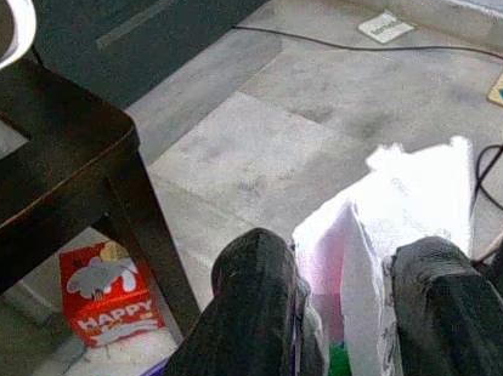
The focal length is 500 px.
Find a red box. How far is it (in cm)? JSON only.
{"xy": [108, 307], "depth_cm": 68.4}
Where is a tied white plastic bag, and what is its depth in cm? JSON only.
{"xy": [414, 195], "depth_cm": 11.4}
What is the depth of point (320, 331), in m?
0.10
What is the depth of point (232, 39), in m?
1.18
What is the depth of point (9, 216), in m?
0.35
